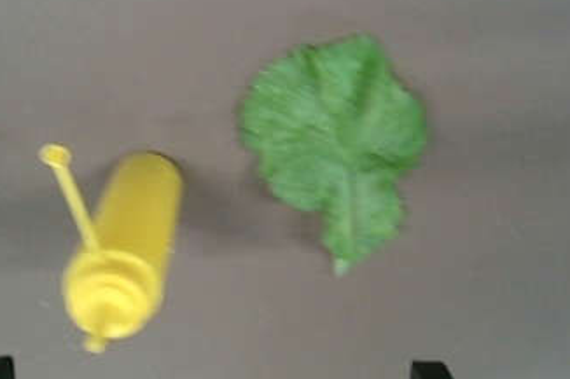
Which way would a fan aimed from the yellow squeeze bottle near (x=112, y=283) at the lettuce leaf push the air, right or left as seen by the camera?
right
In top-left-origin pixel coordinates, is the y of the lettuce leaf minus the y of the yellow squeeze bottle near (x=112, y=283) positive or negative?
negative
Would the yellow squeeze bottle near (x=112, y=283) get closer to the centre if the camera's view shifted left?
yes
